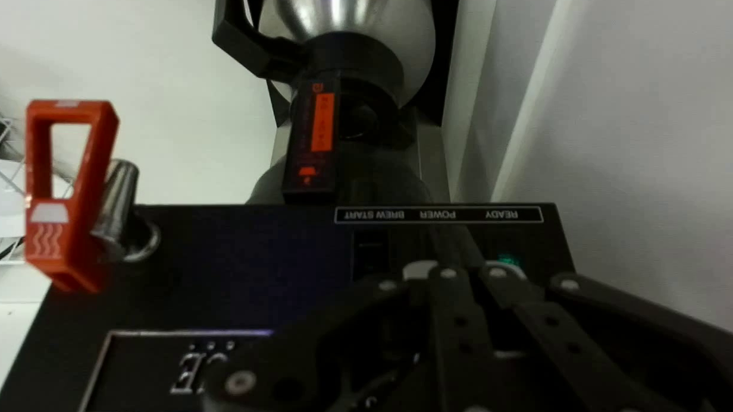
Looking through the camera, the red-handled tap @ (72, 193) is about 0.139 metres away.
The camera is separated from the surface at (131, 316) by 0.164 metres.
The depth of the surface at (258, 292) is 0.169 metres.
